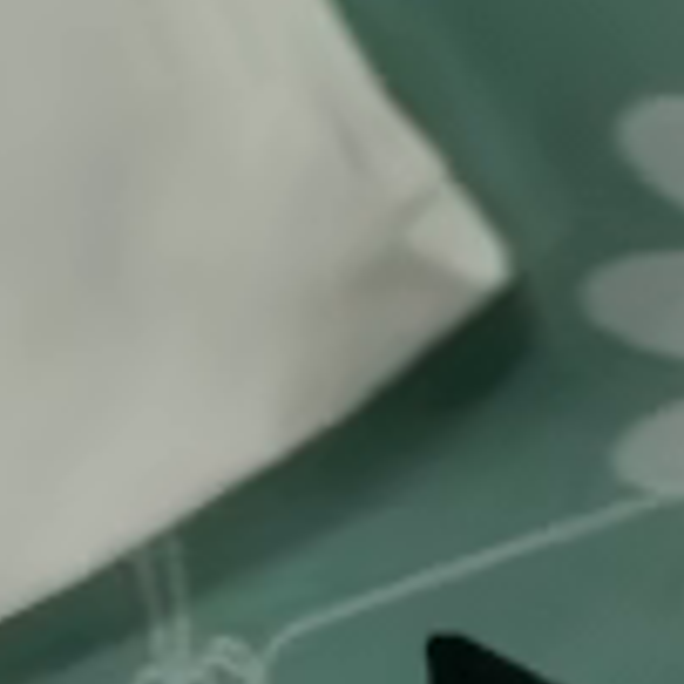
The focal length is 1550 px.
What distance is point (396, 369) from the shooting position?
0.743 ft

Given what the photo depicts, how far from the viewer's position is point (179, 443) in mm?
246

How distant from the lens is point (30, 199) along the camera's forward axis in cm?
24.4

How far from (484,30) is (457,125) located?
0.013 metres

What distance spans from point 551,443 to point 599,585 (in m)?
0.022

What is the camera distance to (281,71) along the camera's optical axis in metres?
0.217

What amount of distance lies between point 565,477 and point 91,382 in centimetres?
7.9

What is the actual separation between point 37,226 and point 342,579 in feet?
0.242

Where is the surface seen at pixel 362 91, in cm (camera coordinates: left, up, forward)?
(-0.3, 3.4, 21.3)

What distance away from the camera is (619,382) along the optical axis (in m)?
0.212

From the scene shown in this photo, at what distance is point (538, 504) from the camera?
0.223 metres

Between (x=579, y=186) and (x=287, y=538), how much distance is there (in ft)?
0.248

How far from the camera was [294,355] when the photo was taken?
0.233 meters

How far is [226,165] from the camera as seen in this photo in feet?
0.741

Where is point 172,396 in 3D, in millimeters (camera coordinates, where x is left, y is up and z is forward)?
(27, -9, 245)

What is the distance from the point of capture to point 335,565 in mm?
242

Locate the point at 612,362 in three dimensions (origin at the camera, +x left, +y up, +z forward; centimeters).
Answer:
(-3.5, -0.3, 21.2)
